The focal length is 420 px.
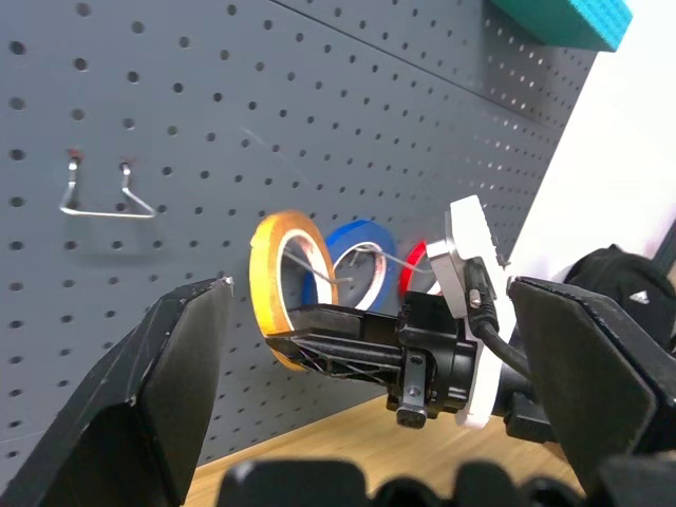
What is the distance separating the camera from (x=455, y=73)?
15.22 inches

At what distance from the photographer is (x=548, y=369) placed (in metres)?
0.089

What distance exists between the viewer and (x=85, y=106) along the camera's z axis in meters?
0.214

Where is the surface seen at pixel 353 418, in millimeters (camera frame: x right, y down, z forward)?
(17, 186, 474)

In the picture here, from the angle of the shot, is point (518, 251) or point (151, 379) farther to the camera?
point (518, 251)

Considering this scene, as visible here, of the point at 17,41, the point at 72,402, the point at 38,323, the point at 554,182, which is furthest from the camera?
the point at 554,182

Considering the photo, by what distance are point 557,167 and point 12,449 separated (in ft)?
2.204

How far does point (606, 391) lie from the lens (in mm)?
71

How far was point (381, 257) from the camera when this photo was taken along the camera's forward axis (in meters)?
0.421

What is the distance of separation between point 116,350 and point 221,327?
3.2cm

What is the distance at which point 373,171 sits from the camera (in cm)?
37.4

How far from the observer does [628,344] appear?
2.71 inches

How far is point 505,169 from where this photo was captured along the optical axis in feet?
1.705

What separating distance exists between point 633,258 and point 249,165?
79.9 cm

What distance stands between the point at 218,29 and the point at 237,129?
0.059 metres

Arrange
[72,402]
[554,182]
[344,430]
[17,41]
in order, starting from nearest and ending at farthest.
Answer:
[72,402] < [17,41] < [344,430] < [554,182]

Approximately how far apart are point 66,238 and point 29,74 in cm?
8.6

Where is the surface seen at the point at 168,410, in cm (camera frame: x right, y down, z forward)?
(-2.8, 2.6, 6.9)

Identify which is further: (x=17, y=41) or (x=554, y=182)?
(x=554, y=182)

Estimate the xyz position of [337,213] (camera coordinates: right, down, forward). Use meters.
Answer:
(-0.001, -0.037, 0.365)

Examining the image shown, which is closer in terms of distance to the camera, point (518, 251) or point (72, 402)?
point (72, 402)

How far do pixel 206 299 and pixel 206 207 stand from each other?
207mm

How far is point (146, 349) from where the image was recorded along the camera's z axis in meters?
0.069
